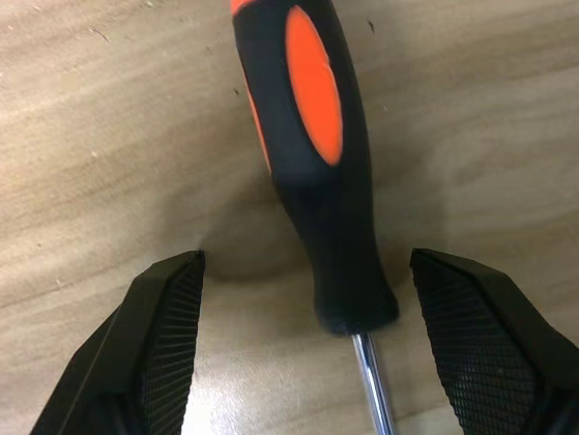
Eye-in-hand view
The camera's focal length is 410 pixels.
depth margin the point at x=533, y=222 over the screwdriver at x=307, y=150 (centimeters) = 2
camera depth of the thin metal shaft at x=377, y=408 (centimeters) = 10
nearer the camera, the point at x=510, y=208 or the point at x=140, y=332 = point at x=140, y=332
